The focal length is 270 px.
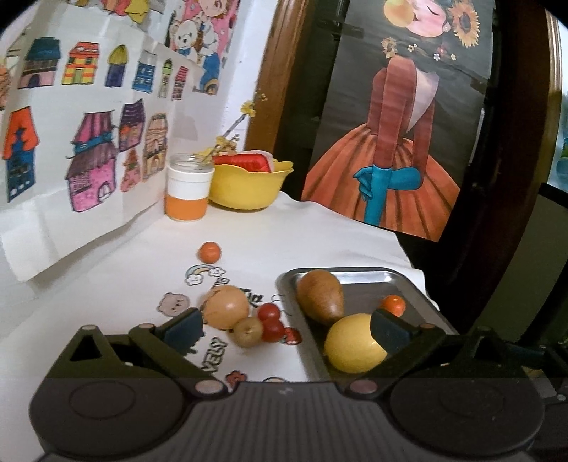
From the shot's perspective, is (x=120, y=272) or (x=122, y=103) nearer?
(x=122, y=103)

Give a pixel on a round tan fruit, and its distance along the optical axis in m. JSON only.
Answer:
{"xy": [227, 307], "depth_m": 0.240}

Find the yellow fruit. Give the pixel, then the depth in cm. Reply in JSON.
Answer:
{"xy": [355, 343], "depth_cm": 21.2}

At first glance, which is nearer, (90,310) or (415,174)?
(90,310)

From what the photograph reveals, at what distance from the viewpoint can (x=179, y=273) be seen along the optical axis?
31.2cm

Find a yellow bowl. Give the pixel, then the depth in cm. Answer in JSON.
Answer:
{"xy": [248, 187], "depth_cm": 48.6}

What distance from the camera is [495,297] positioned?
0.684m

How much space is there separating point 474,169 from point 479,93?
12.30 inches

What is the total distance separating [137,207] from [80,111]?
18.7 cm

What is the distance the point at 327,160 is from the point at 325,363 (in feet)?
2.462

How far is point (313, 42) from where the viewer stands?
674mm

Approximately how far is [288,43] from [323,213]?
0.457 meters

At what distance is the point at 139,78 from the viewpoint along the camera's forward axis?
24.4cm

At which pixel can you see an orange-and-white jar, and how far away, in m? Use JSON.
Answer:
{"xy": [186, 193], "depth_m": 0.415}

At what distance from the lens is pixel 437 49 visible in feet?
2.067

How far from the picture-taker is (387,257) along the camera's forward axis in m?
0.506

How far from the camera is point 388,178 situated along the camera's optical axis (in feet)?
2.852

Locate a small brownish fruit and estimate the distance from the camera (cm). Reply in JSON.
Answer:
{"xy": [248, 332], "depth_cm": 22.6}

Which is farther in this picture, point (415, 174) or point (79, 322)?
point (415, 174)

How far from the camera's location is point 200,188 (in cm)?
42.3

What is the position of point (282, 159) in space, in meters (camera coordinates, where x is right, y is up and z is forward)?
(-0.016, 0.295, 0.859)

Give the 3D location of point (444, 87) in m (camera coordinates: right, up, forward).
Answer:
(0.570, 0.577, 0.694)
